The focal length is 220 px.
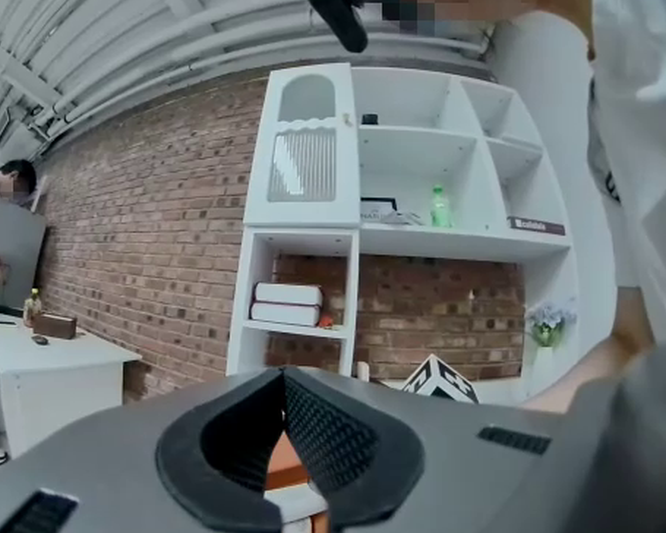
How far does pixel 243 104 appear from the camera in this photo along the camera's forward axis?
102.5 centimetres

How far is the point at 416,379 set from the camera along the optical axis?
21.4cm

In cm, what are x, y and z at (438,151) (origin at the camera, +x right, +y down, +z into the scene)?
(36.5, -37.5, 68.6)

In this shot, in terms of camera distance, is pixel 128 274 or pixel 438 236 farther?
pixel 128 274

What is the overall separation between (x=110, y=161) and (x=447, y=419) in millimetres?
2027

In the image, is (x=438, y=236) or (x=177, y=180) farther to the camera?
(x=177, y=180)

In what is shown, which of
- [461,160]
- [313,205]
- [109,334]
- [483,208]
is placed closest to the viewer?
[313,205]

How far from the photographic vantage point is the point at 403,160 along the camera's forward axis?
2.442ft

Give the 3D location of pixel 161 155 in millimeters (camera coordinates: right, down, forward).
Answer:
(-984, -676, 969)

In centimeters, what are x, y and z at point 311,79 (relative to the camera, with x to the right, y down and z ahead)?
(-4.4, -65.9, 64.3)

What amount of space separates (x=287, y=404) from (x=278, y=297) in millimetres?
467

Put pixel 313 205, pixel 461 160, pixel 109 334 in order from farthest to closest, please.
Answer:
1. pixel 109 334
2. pixel 461 160
3. pixel 313 205

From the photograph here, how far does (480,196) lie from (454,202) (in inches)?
6.11

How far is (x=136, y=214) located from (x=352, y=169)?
117.4cm

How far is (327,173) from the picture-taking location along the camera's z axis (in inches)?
22.12

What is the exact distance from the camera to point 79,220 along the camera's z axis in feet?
2.966

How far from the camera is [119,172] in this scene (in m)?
0.964

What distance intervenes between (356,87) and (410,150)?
345 millimetres

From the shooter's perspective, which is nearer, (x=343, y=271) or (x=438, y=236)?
(x=438, y=236)

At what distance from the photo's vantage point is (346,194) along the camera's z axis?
21.26 inches

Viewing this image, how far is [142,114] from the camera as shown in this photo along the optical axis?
1.069 m

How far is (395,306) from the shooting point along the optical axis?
0.810 metres

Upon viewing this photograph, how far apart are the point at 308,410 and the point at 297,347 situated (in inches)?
29.19
